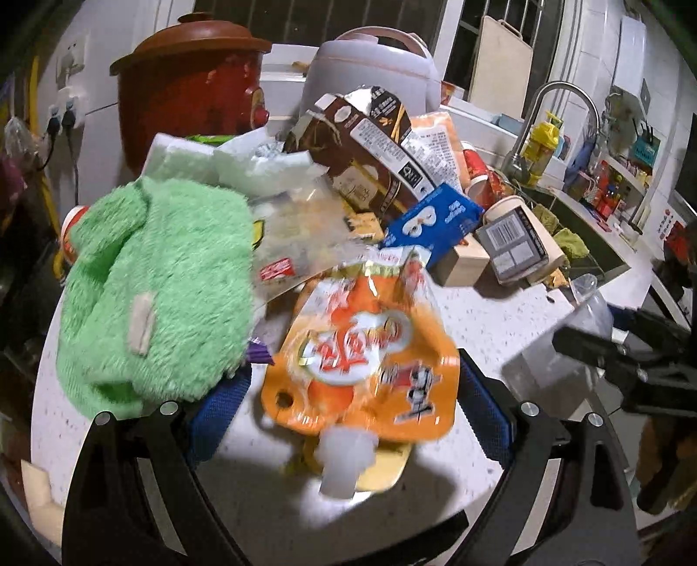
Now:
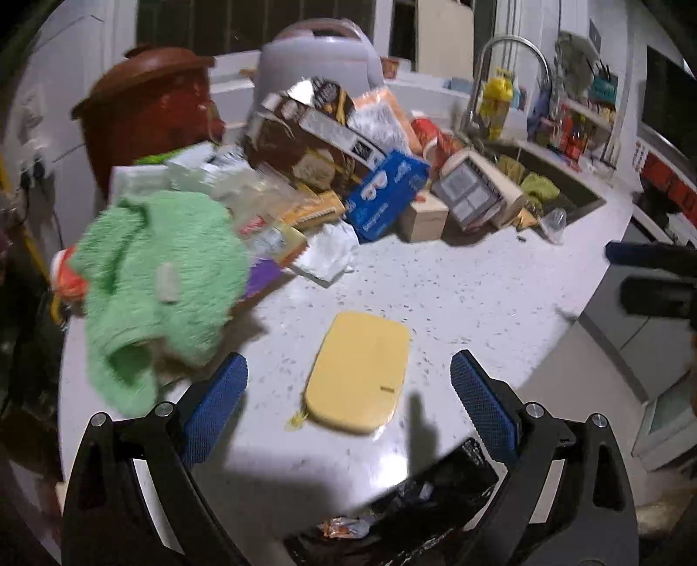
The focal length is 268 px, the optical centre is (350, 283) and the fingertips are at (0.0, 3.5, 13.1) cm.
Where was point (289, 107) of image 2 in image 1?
[343, 112]
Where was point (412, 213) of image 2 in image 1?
[454, 257]
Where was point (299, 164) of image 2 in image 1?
[341, 175]
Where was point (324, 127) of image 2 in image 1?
[375, 141]
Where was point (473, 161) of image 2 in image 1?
[523, 213]
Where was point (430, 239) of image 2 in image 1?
[463, 286]
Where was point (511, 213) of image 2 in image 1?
[545, 272]
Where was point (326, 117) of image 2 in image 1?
[379, 130]
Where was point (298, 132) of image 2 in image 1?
[347, 140]
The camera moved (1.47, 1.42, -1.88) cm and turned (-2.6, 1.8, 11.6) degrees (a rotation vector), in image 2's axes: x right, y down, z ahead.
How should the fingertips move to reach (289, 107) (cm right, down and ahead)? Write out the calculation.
In image 1: (343, 112)
Lens distortion: too large to triangulate
Estimated depth ≈ 19.9 cm
Right of the camera ≈ -5.5 cm
Down from the camera ≈ -15.8 cm
From the fingertips = (right, down, depth) − fingertips = (-5.5, -15.8, 19.9) − (0.0, 3.5, 13.1) = (-5.5, -19.3, 6.8) cm
Is that point where the fingertips would close? no
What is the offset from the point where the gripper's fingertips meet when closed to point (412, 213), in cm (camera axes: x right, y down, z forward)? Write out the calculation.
In image 1: (454, 257)
Lens distortion: small
Without the rotation = (454, 257) rotated by (2.6, -1.8, -11.6) degrees = (437, 226)
Shift in x = 437 − 412 = 25 px
Pixels from centre = 437 − 350 = 87 px
Depth = (focal length × move right − pixels from centre × move ahead) / shift = (268 × 1.47 − 87 × (-1.88)) / 25 = (393.96 − (-163.56)) / 25 = 557.52 / 25 = 22.3 cm
Right of the camera ≈ 5.4 cm
Down from the camera ≈ -6.1 cm
From the fingertips = (right, down, depth) − fingertips = (5.4, -6.1, 22.3) − (0.0, 3.5, 13.1) = (5.4, -9.6, 9.2) cm
Is that point where the fingertips would close? no
